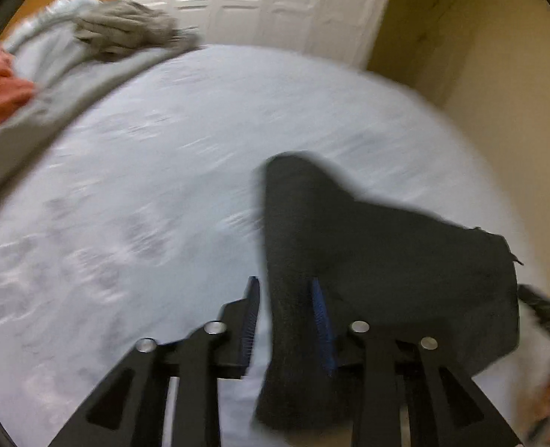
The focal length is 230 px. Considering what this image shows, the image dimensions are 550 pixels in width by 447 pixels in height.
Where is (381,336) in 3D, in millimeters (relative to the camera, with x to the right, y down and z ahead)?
(38, 41, 70)

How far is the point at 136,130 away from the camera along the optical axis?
35.4cm

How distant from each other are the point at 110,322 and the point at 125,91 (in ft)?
2.030

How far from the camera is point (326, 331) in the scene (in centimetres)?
7.9

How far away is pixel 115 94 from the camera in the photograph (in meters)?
0.455

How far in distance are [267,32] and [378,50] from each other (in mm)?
2318

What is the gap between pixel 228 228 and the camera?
0.252 meters

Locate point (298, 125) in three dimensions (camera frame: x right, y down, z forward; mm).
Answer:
(47, -200, 440)

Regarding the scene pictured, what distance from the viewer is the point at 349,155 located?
0.401 metres

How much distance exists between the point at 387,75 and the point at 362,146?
3.622 m

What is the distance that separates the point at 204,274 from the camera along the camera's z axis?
0.700ft

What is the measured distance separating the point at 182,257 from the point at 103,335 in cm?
11.7

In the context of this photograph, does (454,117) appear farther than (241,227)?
Yes

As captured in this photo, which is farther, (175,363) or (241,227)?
(241,227)

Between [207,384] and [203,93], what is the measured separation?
593 mm

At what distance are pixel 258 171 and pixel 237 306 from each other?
25.4cm

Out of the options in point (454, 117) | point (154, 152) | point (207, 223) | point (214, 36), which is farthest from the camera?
point (454, 117)

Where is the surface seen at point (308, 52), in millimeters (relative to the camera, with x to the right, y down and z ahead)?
(242, -1357, 1448)

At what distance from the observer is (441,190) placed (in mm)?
409

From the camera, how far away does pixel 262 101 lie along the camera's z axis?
19.49 inches

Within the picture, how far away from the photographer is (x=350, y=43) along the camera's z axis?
4.381 ft

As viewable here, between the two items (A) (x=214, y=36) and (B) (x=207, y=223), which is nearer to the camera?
(B) (x=207, y=223)

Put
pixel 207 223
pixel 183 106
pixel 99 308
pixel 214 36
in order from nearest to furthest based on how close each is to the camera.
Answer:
pixel 99 308, pixel 207 223, pixel 183 106, pixel 214 36
